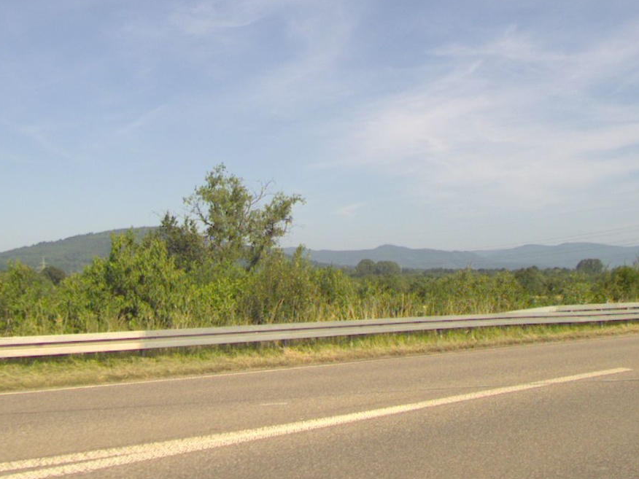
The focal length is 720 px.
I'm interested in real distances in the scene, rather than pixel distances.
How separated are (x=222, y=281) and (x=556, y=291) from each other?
14.8 metres

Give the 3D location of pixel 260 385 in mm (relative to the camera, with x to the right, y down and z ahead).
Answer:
(-874, 2030, 10381)

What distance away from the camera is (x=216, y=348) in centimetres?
1358

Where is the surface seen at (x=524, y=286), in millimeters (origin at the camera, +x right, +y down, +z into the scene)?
(8577, 1960, 32083)

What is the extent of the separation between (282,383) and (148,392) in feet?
6.68

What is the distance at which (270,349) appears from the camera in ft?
47.6

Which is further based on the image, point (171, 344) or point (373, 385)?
point (171, 344)

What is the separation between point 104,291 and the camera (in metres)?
20.3

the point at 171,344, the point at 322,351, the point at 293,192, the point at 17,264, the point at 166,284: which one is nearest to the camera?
the point at 171,344

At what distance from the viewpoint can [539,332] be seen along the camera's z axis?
21.2 metres

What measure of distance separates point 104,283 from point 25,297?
3634 mm

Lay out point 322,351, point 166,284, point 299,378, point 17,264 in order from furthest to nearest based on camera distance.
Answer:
point 166,284 > point 17,264 > point 322,351 > point 299,378

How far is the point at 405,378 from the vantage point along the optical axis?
11.2 metres

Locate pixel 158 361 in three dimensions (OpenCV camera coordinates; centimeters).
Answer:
(-285, 209, 1251)

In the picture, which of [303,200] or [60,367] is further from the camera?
[303,200]

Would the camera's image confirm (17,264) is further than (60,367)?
Yes

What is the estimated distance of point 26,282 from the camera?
22.3 m

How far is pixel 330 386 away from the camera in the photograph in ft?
33.1

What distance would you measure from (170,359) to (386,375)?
3877mm

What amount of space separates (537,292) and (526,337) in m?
12.0

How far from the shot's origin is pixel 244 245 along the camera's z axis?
5752 cm

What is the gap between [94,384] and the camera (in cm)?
1061

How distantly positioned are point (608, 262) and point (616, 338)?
24.3 meters
